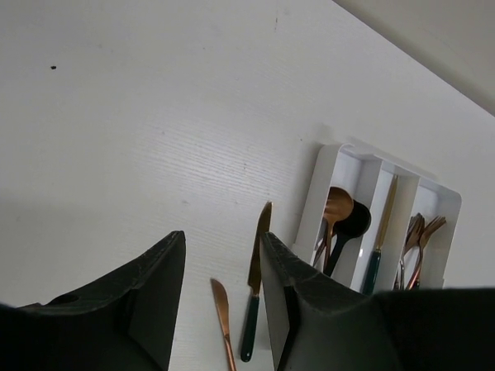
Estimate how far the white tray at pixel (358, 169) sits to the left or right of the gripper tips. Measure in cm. Close to 18.0 cm to the right.
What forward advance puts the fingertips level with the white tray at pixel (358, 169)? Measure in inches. Close to 9.2 in.
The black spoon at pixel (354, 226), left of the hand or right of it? Right, that's it.
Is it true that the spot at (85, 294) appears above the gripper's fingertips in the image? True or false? False.
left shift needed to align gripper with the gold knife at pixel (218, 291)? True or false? true
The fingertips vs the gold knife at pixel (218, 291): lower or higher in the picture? In the picture, the fingertips appear higher than the gold knife at pixel (218, 291).
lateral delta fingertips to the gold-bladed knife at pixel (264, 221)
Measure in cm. Around 4.5 cm to the right.
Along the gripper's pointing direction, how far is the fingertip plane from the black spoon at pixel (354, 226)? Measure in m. Roughly 0.152 m.
